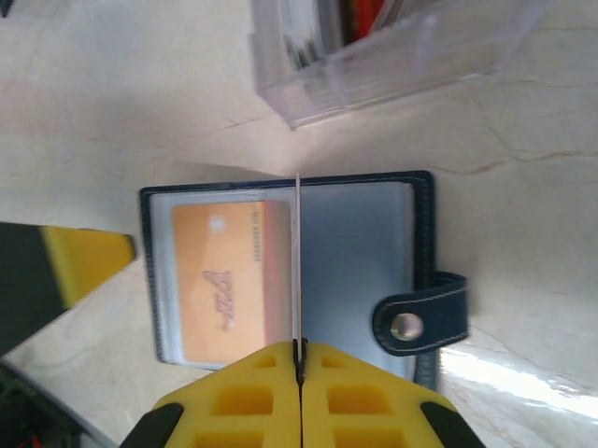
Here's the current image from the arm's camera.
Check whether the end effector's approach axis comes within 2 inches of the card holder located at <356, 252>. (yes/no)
Yes.
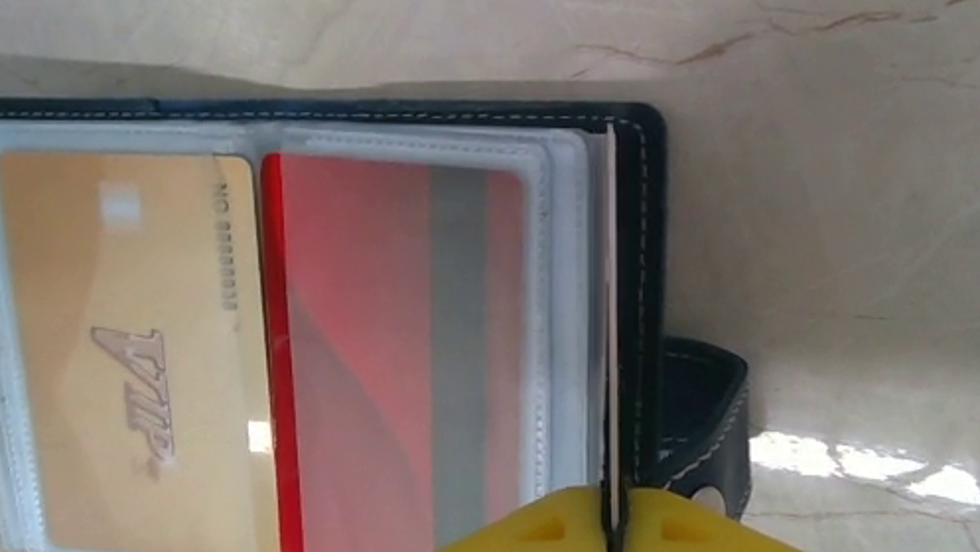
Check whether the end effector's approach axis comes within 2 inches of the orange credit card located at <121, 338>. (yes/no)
No.
